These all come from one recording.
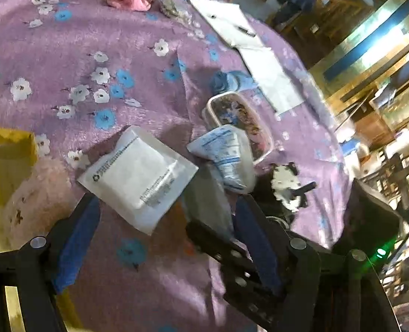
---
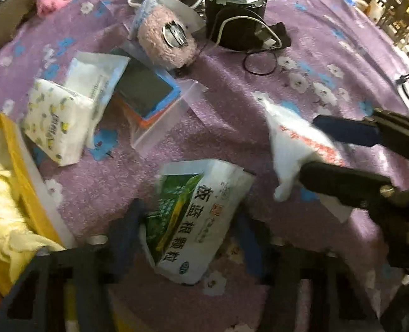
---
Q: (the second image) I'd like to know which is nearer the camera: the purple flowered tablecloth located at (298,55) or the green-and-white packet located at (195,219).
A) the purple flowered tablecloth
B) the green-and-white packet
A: B
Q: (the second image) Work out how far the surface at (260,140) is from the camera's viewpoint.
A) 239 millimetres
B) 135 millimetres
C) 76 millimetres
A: B
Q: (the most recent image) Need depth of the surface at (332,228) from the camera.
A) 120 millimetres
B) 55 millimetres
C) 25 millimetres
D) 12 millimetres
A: A
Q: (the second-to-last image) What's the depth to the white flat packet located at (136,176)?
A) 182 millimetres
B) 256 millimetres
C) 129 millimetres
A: A
